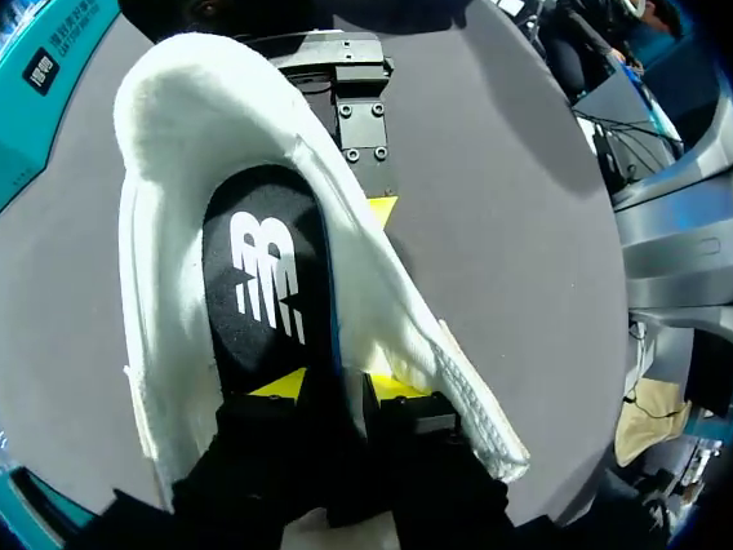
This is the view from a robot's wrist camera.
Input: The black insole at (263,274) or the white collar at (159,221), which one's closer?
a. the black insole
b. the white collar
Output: b.
